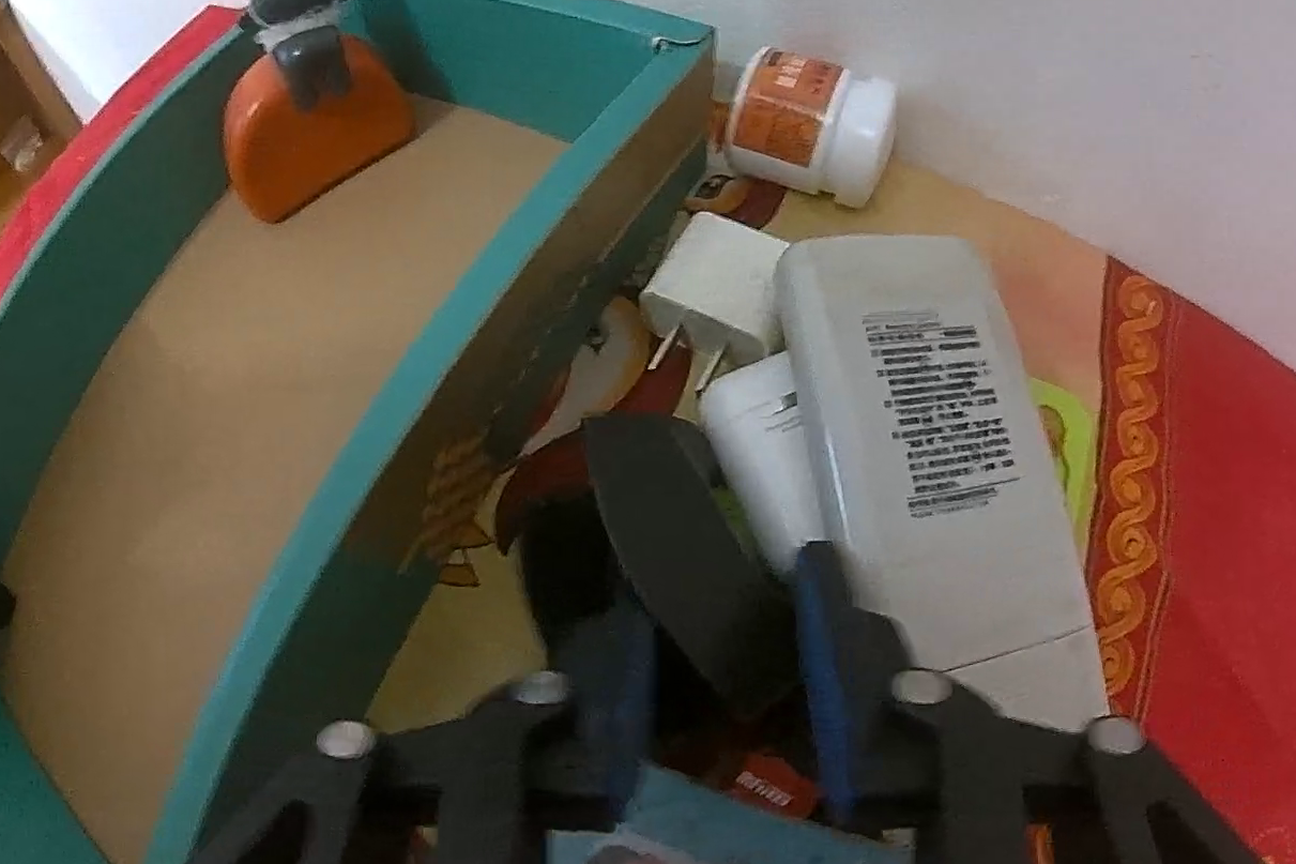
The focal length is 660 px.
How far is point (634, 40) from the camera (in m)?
0.155
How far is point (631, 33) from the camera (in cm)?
15.4
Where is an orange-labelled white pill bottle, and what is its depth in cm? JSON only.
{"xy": [812, 121], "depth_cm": 16.8}
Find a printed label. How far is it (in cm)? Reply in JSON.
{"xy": [938, 445], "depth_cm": 12.6}
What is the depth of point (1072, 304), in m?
0.186
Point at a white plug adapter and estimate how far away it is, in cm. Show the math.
Location: (713, 290)
Opposite edges: (693, 348), (765, 232)
Size in pixels = √((765 - 693)² + (348 - 232)²) = 137 px
Actual size ≈ 3.5 cm
Distance from the camera = focal length × actual size / size in pixels = 660 × 3.5 / 137 = 16.9 cm
